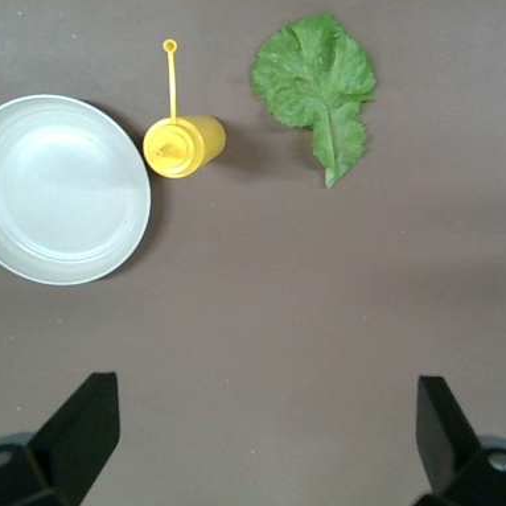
(1) is the lettuce leaf seen at (316, 87) on the gripper's right side
Yes or no?
Solution: Yes
(2) What vertical offset, in the gripper frame, lies between the lettuce leaf seen at (316, 87) and the gripper's approach axis?
Solution: Up by 13.2 cm
(3) I need the approach-axis distance from the fingertips to the lettuce leaf seen at (316, 87).
Solution: ~36.6 cm
